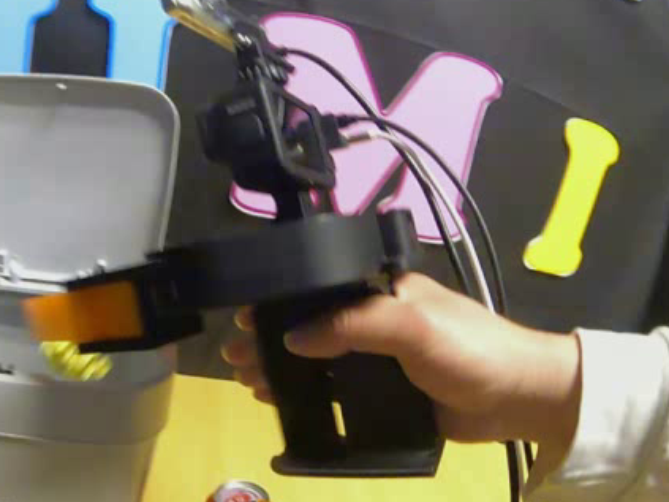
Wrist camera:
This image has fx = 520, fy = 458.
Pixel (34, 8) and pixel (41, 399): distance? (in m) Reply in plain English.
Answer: The direct distance between pixel (34, 8) and pixel (41, 399) works out to 0.530 m.
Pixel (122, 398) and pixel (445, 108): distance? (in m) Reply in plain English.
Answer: The direct distance between pixel (122, 398) and pixel (445, 108) works out to 0.622 m.
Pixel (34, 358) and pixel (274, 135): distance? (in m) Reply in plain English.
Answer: The direct distance between pixel (34, 358) and pixel (274, 135) works out to 0.398 m.
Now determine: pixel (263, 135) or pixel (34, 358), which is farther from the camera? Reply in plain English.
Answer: Comparing pixel (34, 358) and pixel (263, 135), the more distant object is pixel (34, 358).
